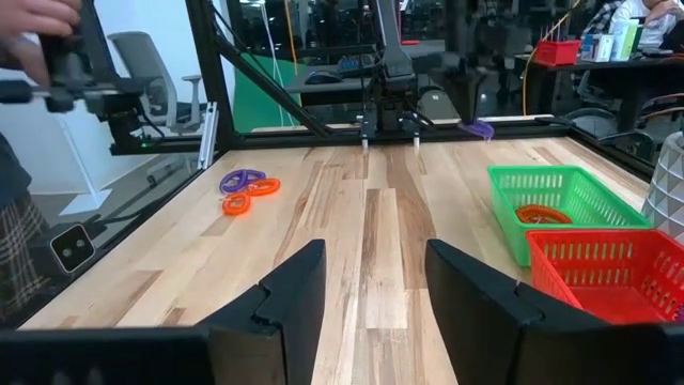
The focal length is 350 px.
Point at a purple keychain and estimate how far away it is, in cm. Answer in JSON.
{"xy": [233, 182], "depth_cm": 60.2}
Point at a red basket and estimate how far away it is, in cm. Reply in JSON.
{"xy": [557, 52], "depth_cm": 215.7}
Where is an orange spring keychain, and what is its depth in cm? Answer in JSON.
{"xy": [532, 213], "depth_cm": 41.8}
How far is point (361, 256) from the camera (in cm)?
39.0
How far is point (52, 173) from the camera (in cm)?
229.8
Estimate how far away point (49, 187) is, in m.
2.34
